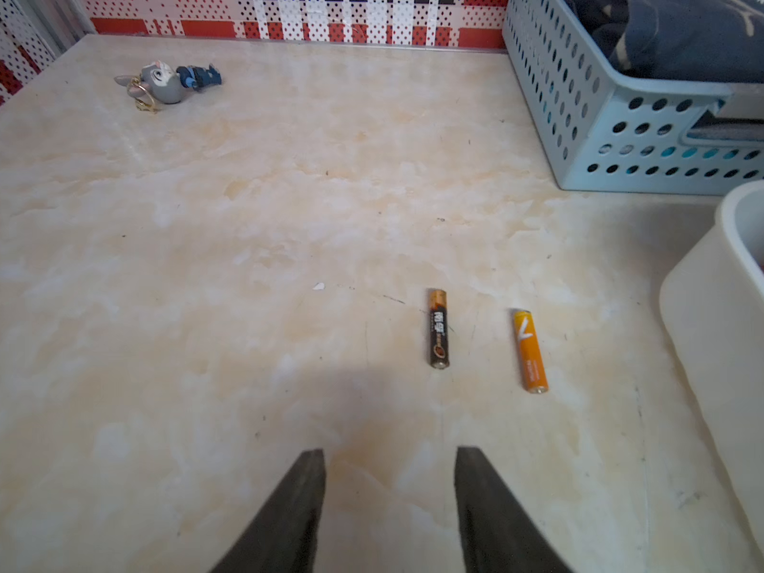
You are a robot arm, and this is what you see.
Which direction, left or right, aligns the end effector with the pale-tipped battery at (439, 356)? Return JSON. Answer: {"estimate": "right"}
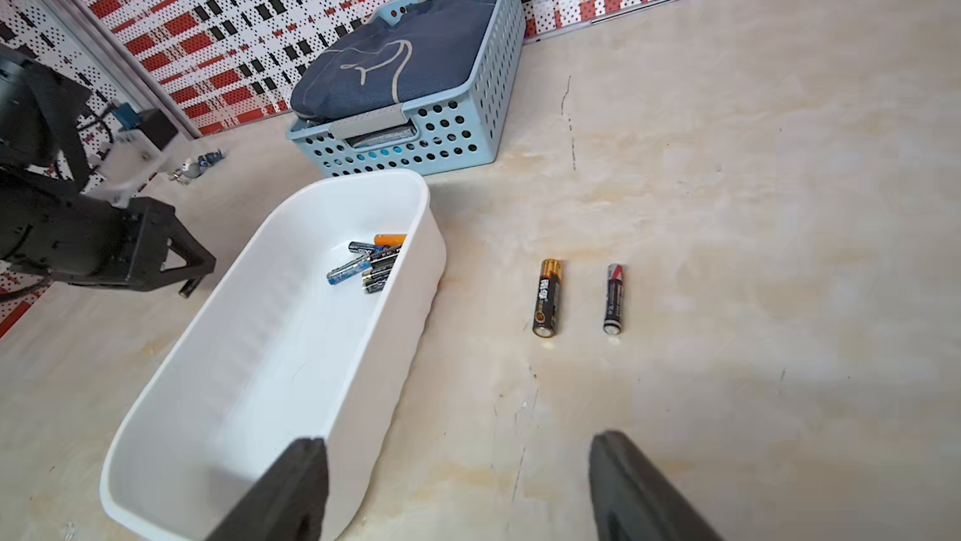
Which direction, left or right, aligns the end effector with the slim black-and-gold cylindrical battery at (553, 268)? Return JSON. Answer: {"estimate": "right"}
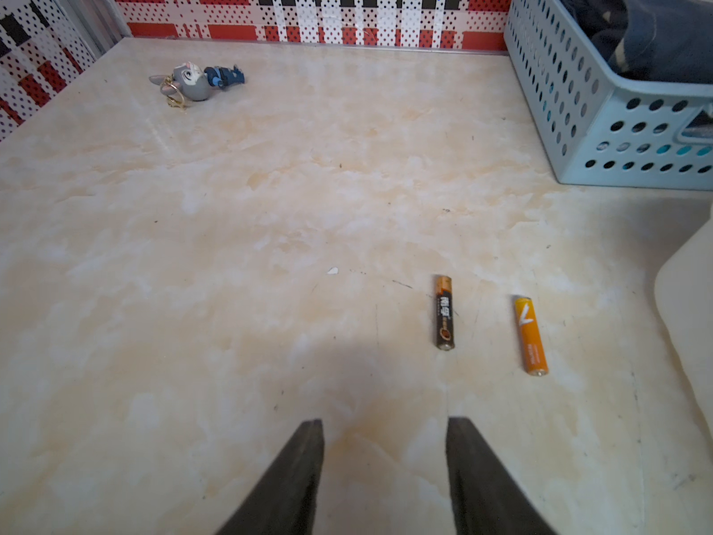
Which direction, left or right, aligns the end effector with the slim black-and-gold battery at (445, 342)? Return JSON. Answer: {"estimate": "right"}
